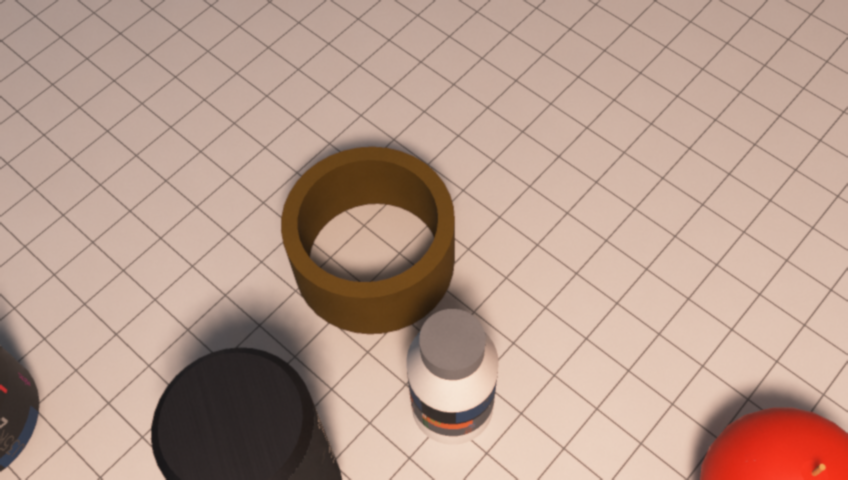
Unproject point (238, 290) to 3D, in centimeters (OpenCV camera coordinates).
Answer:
(-10.7, 2.9, 53.6)

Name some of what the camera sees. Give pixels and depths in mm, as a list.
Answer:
- bottle [452, 377]: 421 mm

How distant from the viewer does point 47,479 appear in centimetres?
48.7

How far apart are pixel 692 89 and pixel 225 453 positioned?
38.5cm

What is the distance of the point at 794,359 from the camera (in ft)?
1.664

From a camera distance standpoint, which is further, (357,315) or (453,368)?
(357,315)

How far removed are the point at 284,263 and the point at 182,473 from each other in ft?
0.648

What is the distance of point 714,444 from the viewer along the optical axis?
17.41 inches

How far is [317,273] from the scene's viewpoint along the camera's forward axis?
48.6 centimetres

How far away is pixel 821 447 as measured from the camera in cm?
41.1

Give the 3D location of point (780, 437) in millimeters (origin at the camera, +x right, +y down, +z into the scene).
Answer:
(160, 88, 417)

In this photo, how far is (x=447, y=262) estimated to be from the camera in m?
0.504

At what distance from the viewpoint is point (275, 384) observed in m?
0.379

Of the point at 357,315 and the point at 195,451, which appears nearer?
the point at 195,451

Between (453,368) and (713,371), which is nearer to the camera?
(453,368)

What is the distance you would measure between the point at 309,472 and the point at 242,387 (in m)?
0.045

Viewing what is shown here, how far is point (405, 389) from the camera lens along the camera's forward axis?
50.5cm

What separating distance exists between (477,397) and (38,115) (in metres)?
0.355
